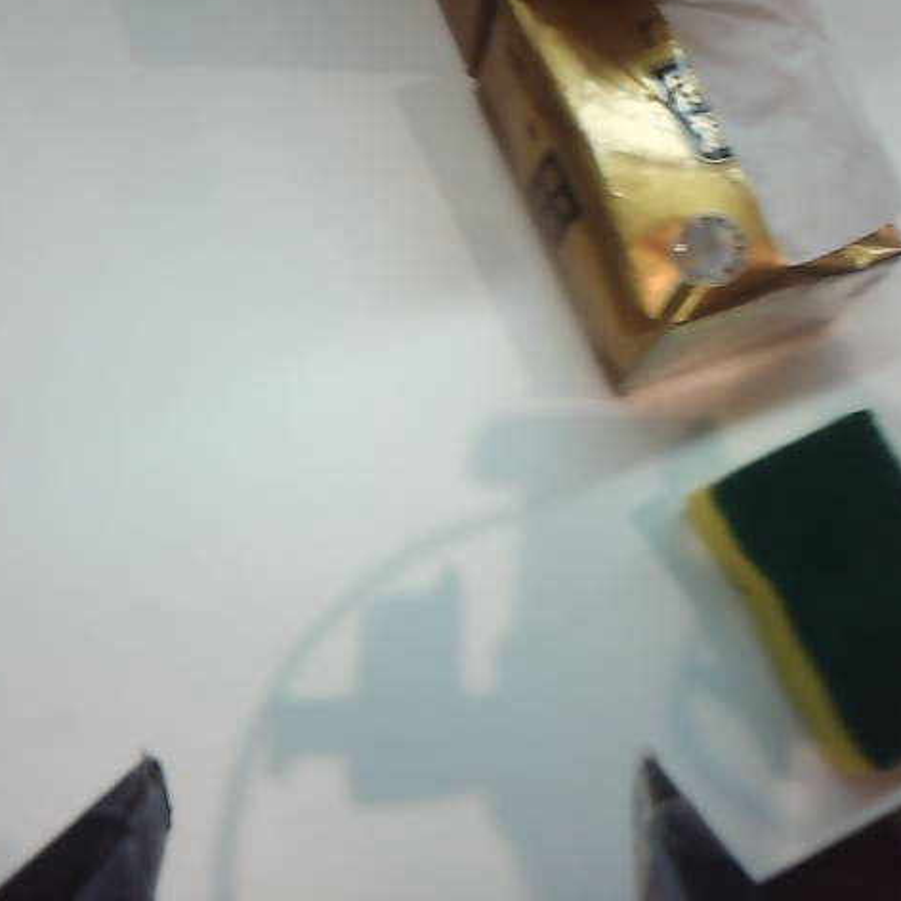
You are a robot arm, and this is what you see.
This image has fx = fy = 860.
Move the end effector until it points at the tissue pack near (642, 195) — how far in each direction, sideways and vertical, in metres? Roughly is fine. Move the gripper 0.06 m to the right and 0.01 m up.
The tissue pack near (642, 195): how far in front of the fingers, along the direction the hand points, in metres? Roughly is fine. About 0.22 m.
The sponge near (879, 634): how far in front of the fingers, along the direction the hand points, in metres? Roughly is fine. The sponge near (879, 634): 0.15 m.
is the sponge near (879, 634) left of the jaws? No.
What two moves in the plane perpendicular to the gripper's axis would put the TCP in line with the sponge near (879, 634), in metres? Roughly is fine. The in-plane displacement from the gripper axis to the sponge near (879, 634) amounts to 0.14 m to the right and 0.11 m down.
